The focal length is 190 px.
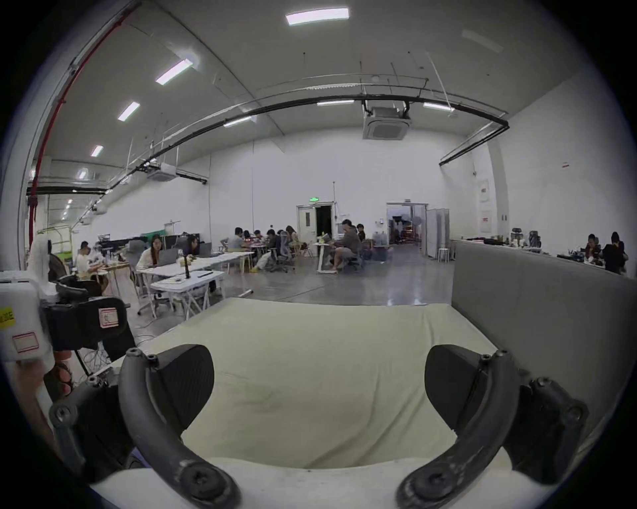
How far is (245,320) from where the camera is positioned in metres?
1.209

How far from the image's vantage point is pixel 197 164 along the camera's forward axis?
25.726ft

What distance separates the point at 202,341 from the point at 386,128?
15.034 ft

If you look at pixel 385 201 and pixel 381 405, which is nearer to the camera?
pixel 381 405

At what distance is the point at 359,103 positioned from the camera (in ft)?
15.704

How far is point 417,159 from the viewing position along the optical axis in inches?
242.09

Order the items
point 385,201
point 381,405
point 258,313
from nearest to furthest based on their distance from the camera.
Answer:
point 381,405 < point 258,313 < point 385,201

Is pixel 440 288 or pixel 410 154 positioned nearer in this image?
pixel 440 288

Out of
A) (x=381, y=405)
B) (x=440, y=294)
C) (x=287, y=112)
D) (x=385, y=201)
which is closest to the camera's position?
(x=381, y=405)

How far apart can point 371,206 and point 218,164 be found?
741.6 cm

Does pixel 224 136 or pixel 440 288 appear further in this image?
pixel 224 136

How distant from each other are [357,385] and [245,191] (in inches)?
331.21

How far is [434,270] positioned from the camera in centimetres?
454.7

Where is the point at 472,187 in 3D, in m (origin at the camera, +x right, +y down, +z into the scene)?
(6.280, -2.773, 5.688)

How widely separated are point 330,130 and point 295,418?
329.73 inches

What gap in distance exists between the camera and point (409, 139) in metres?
6.079

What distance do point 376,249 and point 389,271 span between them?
1.644 m

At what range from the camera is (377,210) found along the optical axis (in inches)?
265.08

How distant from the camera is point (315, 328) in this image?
3.626ft

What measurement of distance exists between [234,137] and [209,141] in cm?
116.1

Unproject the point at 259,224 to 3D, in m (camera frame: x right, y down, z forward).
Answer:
(-2.496, -1.274, 7.673)

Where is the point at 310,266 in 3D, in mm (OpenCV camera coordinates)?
(-252, 359, 5580)

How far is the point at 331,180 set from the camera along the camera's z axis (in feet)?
22.717
